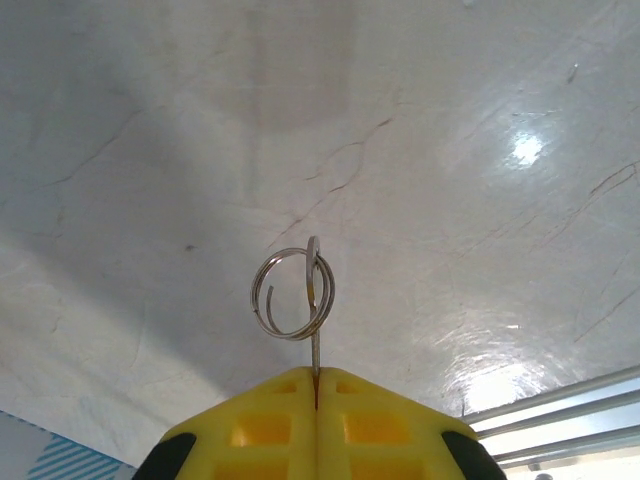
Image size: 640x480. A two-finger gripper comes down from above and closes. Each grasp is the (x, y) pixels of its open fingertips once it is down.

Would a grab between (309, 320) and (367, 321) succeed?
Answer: No

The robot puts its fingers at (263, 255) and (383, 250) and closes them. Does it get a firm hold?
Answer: No

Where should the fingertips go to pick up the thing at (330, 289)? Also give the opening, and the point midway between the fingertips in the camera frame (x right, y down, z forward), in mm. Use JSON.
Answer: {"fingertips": [[298, 284], [361, 286]], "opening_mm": 27, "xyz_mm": [6, 19, 165]}

